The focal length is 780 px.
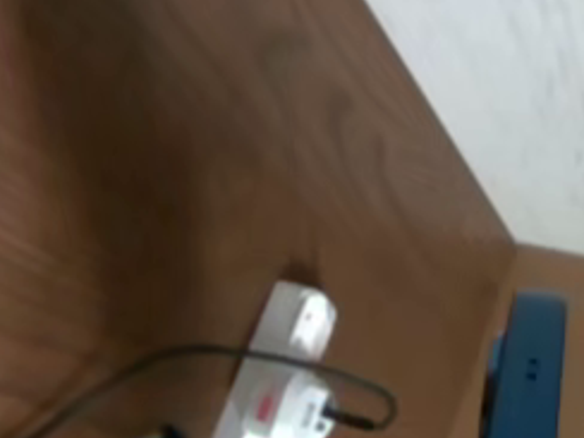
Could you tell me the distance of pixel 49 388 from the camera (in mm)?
424

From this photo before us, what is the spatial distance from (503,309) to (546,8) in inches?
20.37

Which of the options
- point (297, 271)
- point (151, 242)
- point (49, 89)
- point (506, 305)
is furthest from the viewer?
point (506, 305)

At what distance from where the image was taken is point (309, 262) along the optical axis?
59.5cm

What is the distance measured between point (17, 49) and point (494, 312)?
0.709 metres

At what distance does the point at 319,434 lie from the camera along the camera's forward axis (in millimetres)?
540

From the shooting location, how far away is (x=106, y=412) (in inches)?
18.09

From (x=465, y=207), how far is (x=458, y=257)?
0.055m

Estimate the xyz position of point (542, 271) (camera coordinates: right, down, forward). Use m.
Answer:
(0.308, 0.066, 0.923)

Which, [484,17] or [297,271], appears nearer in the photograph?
[484,17]

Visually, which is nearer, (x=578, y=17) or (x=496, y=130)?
(x=578, y=17)

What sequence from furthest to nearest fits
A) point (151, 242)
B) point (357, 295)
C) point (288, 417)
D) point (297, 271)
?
point (357, 295) → point (297, 271) → point (288, 417) → point (151, 242)

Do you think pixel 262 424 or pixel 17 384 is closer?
pixel 17 384

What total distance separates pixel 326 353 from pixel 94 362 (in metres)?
0.240

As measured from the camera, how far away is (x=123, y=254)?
44.5 centimetres

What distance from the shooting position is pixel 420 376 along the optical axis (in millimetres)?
809

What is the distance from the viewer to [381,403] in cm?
74.5

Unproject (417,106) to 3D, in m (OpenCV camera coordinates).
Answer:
(0.113, -0.100, 0.687)

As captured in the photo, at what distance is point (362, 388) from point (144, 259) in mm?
316

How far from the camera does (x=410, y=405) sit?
0.800m

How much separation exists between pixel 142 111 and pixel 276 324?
0.615ft

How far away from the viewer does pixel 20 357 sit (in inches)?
16.02

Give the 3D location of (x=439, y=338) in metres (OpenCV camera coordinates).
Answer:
(0.161, 0.131, 0.834)
